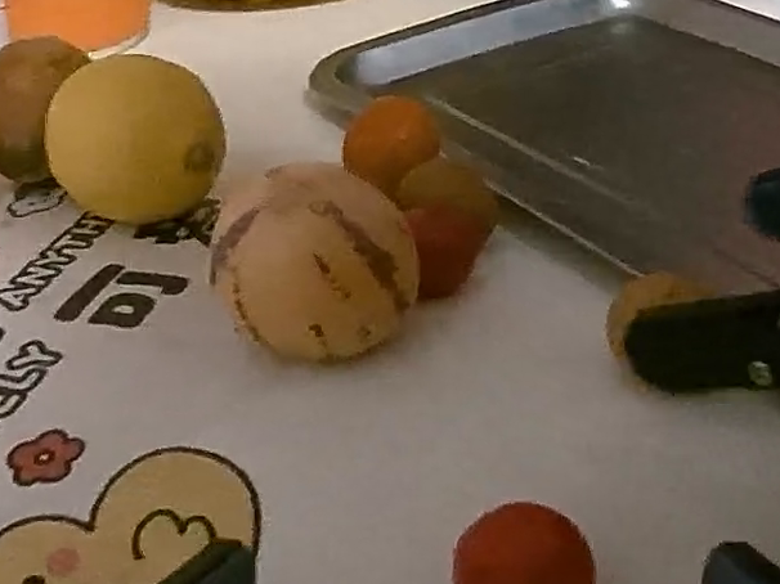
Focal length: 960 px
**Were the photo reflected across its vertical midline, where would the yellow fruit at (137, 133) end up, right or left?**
right

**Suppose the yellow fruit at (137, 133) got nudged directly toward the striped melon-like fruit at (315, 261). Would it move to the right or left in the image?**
right

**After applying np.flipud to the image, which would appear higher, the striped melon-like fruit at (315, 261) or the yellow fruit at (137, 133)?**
the striped melon-like fruit

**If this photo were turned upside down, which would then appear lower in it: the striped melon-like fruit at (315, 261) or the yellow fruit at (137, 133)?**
the yellow fruit

